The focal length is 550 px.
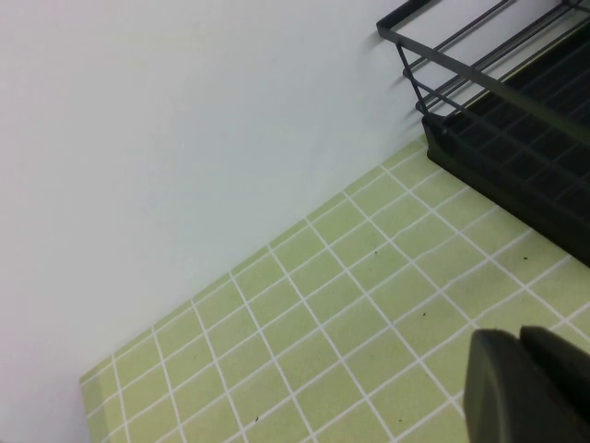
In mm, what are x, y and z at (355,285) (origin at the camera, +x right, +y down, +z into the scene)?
(57, 49, 490)

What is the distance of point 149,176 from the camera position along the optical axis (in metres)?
0.481

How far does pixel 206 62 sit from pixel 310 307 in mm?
226

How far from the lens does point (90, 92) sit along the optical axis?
0.421m

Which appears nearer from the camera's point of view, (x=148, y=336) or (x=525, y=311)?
(x=525, y=311)

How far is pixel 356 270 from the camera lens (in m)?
0.501

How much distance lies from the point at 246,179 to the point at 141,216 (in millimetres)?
102

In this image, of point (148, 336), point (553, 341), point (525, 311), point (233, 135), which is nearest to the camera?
point (553, 341)

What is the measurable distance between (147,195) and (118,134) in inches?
2.48

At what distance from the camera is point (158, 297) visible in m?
0.560

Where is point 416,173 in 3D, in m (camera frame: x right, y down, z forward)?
(0.124, -0.056, 0.552)

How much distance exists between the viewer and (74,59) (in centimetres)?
40.4

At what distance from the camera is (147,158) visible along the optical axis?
18.52 inches

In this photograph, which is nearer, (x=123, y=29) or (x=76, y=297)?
(x=123, y=29)

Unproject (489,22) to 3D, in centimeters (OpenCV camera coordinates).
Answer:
(19.6, -20.5, 55.7)

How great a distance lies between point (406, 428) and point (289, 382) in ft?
0.348

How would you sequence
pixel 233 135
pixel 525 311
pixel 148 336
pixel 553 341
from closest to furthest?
pixel 553 341 → pixel 525 311 → pixel 233 135 → pixel 148 336

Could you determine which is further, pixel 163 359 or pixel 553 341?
pixel 163 359

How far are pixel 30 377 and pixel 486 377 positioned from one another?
0.548 metres

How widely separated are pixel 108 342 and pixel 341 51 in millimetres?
362

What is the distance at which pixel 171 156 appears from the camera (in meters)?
0.479

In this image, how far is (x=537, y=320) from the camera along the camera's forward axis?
0.394 metres

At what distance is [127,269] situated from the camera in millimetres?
525
